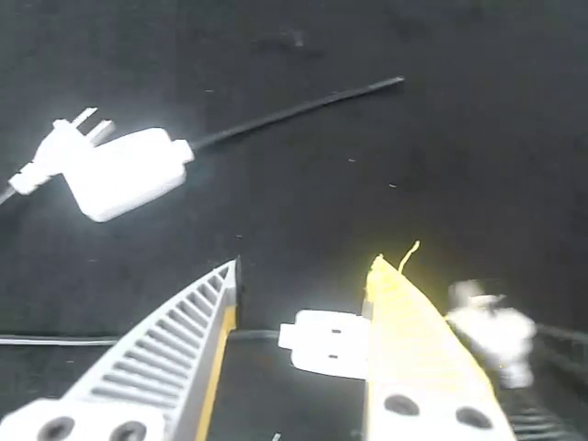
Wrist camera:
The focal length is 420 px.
Question: From the camera's point of view, is the point at (582, 97) or the bare-pronged plug @ (60, 147) farther away? Tell me briefly.
Answer: The point at (582, 97) is more distant.

Question: Is the point at (399, 378) nearer to the camera than the white socket @ (322, 343), or the other way round? Tell me briefly.
Answer: It's the point at (399, 378).

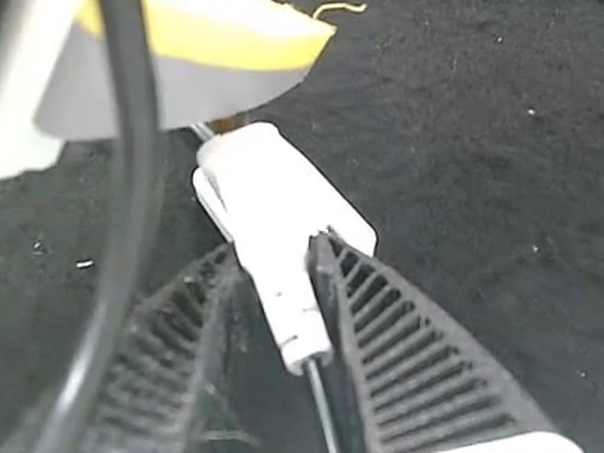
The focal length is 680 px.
Question: From the camera's point of view, is the white outlet socket @ (258, 191) or the point at (207, 224) farther away? Tell me briefly.
Answer: The point at (207, 224) is more distant.

Question: Is the point at (90, 402) nearer to the camera than the point at (601, 99), or the other way round? Tell me briefly.
Answer: It's the point at (90, 402).

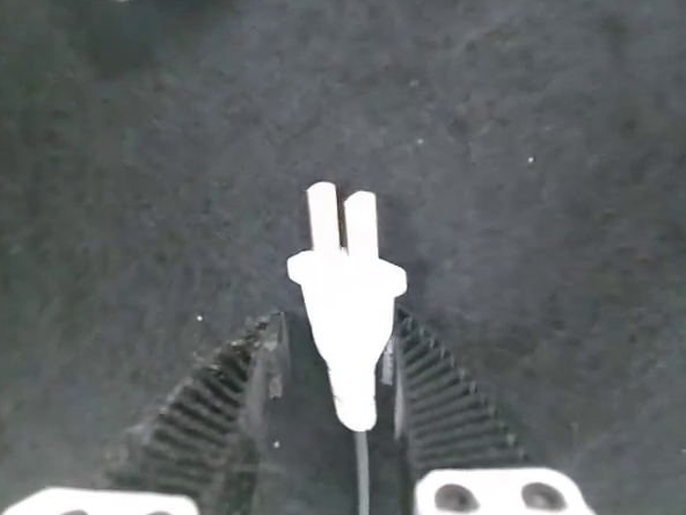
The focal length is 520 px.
Question: From the camera's point of view, is the point at (472, 457) or the point at (460, 110) farther away? Tell me briefly.
Answer: The point at (460, 110) is more distant.

Question: Is the point at (446, 481) nearer to the camera than the white plug @ (344, 306), or the other way round? Tell me briefly.
Answer: It's the point at (446, 481).

